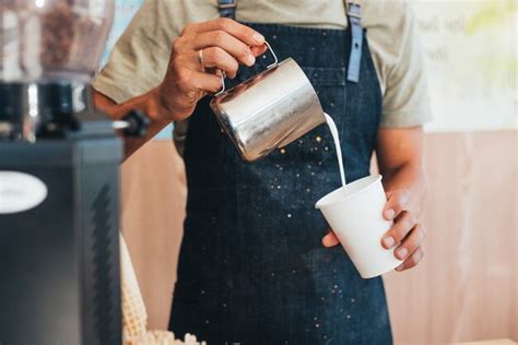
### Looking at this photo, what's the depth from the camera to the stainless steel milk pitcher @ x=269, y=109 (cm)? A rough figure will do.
139 centimetres

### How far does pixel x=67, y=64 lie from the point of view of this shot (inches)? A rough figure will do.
42 inches

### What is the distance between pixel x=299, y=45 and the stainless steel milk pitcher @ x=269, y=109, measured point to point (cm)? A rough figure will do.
24 centimetres

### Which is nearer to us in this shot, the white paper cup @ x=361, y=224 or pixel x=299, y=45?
the white paper cup @ x=361, y=224

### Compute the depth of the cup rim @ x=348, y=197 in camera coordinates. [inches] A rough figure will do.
54 inches

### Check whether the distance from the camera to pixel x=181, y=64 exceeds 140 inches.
no

